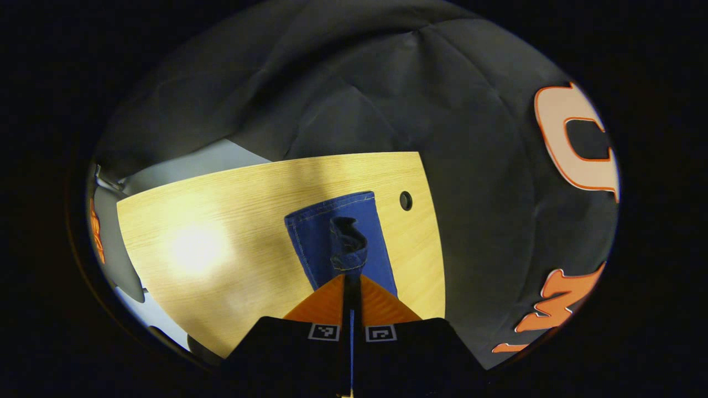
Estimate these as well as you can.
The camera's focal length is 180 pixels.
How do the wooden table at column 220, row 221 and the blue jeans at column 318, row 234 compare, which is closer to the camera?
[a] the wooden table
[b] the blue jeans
[a]

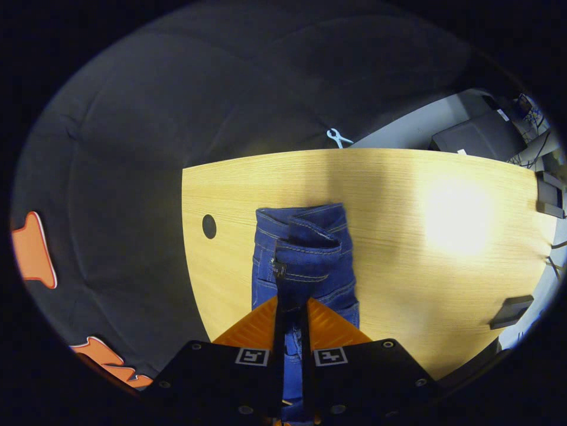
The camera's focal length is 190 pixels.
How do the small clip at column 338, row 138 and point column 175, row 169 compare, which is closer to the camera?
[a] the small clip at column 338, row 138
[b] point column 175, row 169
[b]

